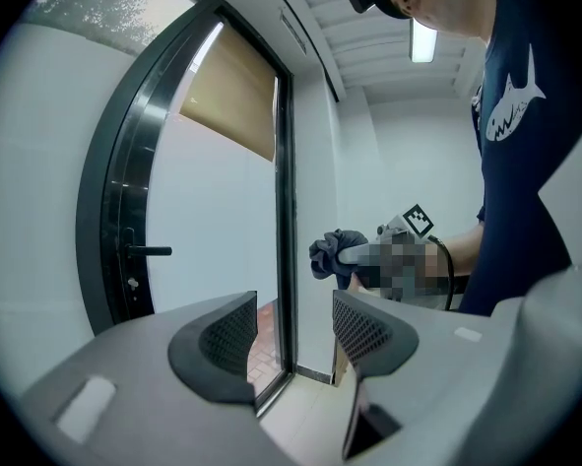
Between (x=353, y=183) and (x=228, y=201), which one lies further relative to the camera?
(x=353, y=183)

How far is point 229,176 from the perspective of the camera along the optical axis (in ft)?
1.979

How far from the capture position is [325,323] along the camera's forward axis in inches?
37.61

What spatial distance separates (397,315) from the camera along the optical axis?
0.050 meters

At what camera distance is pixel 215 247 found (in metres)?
0.554

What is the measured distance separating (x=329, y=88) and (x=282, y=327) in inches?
78.68

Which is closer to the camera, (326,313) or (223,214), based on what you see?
(223,214)

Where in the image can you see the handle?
(144, 252)

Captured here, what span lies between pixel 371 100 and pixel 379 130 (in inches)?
15.93

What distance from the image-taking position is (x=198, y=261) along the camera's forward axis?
49.0 centimetres

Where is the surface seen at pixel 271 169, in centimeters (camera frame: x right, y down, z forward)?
(-12.0, -38.3, 85.2)

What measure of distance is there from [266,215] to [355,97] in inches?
61.51

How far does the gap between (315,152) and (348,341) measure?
103.6 centimetres

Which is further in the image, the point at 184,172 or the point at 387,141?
the point at 387,141

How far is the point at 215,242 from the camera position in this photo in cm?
55.3

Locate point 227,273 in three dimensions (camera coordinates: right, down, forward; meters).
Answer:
(-0.270, 0.176, 0.605)

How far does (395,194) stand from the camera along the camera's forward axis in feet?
3.820

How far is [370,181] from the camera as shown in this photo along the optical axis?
115.8cm
